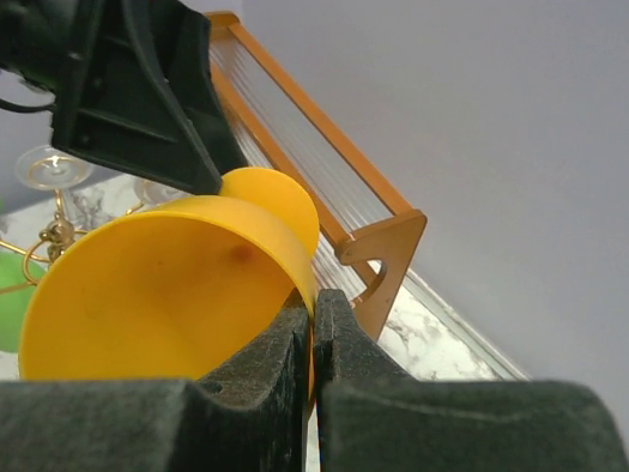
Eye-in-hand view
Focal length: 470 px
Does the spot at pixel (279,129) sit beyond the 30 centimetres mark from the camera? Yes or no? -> Yes.
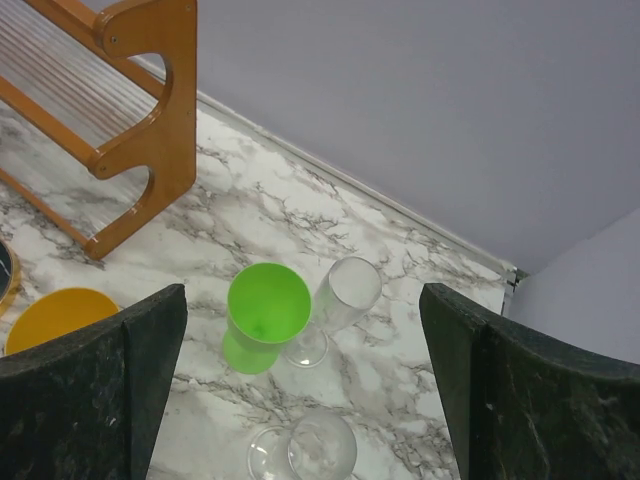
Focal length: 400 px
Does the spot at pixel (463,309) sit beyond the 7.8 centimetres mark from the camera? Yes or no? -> Yes.
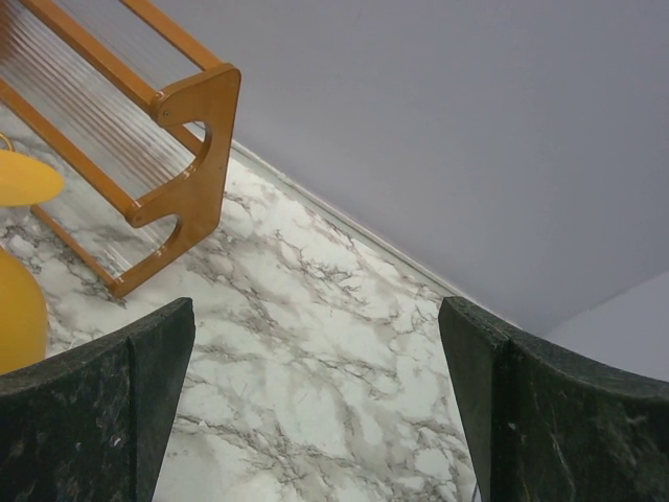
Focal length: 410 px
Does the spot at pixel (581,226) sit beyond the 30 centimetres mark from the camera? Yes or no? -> Yes.
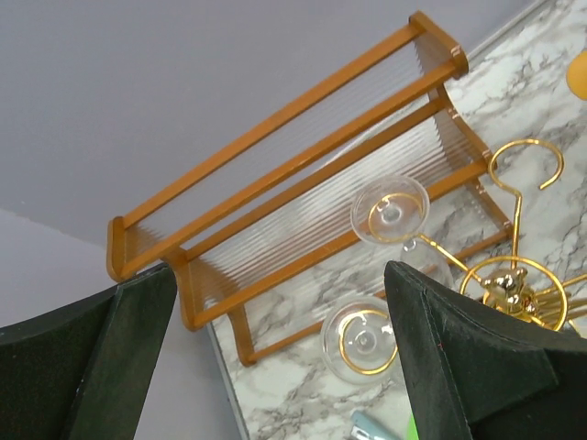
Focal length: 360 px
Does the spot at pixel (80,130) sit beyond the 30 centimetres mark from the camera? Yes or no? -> Yes.
